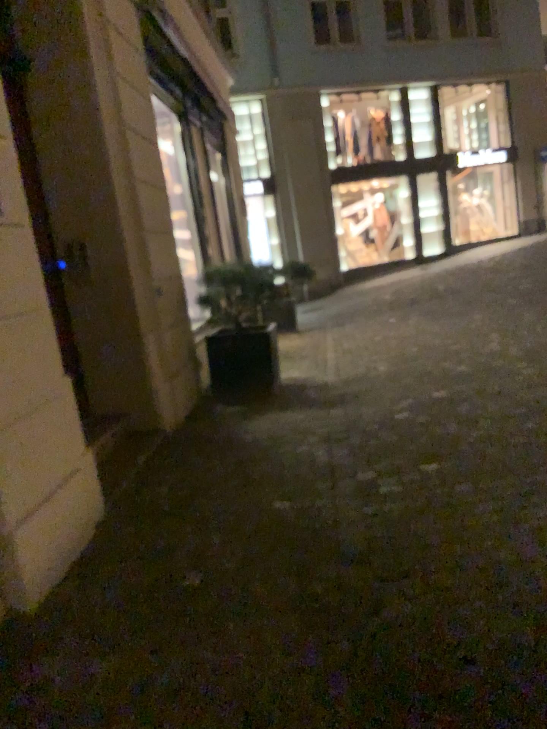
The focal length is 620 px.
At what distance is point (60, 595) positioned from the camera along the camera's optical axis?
2410 millimetres

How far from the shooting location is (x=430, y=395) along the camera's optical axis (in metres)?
4.52

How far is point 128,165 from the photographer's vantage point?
15.0 ft

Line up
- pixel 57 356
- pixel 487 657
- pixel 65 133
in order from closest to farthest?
1. pixel 487 657
2. pixel 57 356
3. pixel 65 133

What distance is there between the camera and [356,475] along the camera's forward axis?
10.8 ft

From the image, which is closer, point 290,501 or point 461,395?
point 290,501

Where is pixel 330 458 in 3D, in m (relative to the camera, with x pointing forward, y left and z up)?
(3.61, -0.34, -0.60)

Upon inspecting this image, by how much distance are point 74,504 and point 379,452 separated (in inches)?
67.3

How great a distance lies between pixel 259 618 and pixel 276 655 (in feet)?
0.67

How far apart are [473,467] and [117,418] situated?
8.60 ft

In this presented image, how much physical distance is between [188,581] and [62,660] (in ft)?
1.81

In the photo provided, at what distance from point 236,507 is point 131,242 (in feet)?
7.65

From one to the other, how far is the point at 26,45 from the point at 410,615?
420 centimetres

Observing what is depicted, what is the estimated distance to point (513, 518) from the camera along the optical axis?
2.51 metres

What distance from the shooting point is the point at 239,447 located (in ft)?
13.3

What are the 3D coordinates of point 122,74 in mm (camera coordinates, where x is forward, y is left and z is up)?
(4500, 1095, 2067)

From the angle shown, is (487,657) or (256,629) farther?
(256,629)

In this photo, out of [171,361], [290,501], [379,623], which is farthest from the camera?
[171,361]

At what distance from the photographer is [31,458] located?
2.51 m

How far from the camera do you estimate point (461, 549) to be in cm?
238

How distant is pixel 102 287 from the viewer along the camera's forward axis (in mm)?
4492

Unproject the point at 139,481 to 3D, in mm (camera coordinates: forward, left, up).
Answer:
(3582, 772, -727)
